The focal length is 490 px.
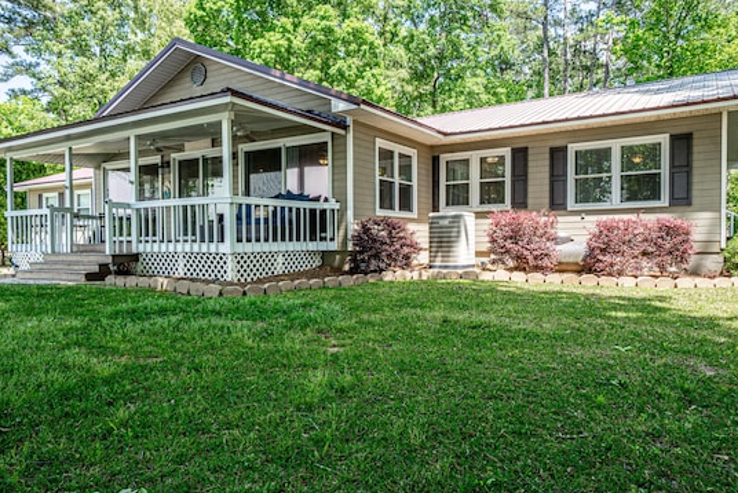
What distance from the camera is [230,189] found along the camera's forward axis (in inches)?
289

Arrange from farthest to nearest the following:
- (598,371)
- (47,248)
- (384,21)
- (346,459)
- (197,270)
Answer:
(384,21) → (47,248) → (197,270) → (598,371) → (346,459)

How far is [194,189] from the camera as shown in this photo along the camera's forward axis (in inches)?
460

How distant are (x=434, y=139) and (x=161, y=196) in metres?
6.92

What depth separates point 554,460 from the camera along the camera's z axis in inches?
81.4

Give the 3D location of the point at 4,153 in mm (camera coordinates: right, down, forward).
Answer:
(-8128, -2076, 10772)

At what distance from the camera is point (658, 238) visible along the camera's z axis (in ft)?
27.6

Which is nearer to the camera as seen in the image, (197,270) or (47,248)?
(197,270)

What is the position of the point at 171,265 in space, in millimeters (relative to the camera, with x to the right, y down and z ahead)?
(-3373, 316, 8281)

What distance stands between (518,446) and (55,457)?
200 centimetres

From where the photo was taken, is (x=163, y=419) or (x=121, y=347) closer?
(x=163, y=419)

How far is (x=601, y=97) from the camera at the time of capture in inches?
449

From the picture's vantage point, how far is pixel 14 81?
1005 inches

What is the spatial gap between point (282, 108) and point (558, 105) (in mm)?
6955

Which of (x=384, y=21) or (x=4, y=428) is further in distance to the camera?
(x=384, y=21)

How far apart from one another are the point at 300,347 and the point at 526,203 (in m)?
8.17

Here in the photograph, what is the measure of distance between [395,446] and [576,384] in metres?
1.36

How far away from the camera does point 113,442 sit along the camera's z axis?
2188 mm

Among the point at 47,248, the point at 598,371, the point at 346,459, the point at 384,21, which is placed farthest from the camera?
the point at 384,21

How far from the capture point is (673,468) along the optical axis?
201cm

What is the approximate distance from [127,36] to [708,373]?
30.3 metres

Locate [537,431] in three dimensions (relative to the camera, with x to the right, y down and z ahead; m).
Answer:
(0.80, 0.88, 2.33)

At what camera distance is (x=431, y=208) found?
11850mm
